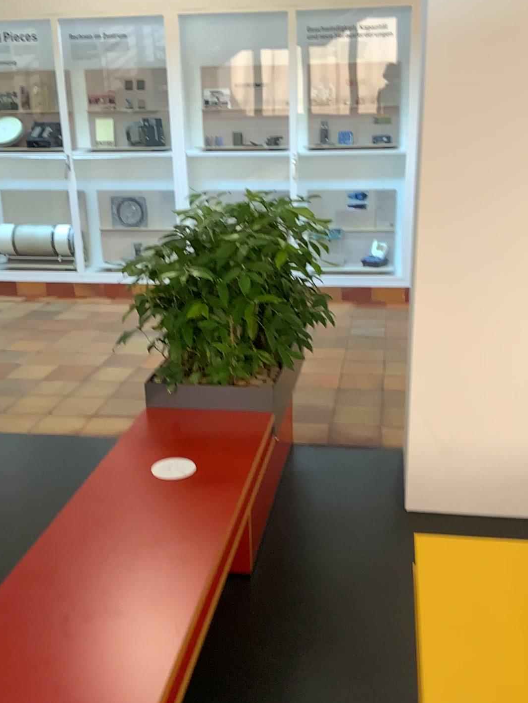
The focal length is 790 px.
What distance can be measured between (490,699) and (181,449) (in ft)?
4.52

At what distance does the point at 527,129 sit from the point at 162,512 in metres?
1.69

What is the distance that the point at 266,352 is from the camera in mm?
3057

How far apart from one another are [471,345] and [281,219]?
0.90m

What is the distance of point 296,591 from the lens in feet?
8.59

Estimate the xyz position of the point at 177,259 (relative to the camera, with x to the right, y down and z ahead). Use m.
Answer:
(-0.32, -0.34, 2.98)

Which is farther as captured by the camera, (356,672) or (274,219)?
(274,219)

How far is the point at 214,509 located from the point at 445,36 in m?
1.66

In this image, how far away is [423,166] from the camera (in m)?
2.69

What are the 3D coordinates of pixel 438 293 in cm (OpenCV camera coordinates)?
(62, -21, 283)

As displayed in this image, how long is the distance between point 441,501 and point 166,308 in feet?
4.25

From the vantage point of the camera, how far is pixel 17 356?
4.94 metres

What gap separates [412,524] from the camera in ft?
9.87

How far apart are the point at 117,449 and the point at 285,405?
84cm

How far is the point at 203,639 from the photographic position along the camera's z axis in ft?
7.75

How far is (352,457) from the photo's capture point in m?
3.60

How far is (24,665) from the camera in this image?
166cm

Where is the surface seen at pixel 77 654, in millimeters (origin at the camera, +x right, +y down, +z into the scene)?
(-397, 644, 1687)

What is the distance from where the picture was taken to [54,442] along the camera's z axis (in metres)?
3.82
